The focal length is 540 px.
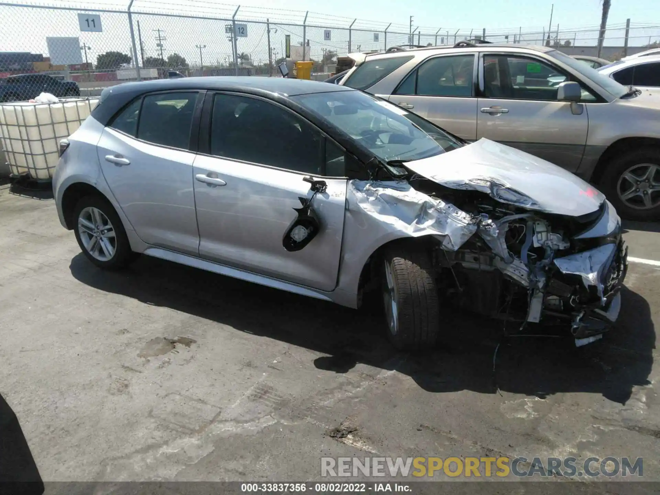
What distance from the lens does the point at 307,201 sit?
3.42 m

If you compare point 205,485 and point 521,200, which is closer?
point 205,485

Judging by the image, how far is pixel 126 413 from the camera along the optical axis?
297cm

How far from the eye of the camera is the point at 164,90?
170 inches

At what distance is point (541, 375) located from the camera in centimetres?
321

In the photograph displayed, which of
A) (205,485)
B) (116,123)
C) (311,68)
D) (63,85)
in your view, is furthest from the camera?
(311,68)

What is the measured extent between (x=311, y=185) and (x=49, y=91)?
36.1ft

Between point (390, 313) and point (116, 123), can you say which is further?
point (116, 123)

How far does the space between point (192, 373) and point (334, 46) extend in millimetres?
17602

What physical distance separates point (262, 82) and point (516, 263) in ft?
7.74

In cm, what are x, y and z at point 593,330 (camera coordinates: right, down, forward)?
(152, 48, 310)

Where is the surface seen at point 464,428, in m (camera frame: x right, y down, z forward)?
(0.70, 0.94, 2.78)

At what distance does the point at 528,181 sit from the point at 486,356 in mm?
1135

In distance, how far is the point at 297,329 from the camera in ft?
12.6

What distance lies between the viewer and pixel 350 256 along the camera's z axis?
11.2 feet

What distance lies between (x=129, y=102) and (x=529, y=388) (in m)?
3.75

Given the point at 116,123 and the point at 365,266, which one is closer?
the point at 365,266

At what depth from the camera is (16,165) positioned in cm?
798

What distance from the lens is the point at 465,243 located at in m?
3.13

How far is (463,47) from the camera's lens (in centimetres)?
637

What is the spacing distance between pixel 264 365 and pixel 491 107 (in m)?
4.23

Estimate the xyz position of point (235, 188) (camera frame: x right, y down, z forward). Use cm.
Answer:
(-66, -41, 375)

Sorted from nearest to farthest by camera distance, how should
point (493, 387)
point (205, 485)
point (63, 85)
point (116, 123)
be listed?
point (205, 485)
point (493, 387)
point (116, 123)
point (63, 85)
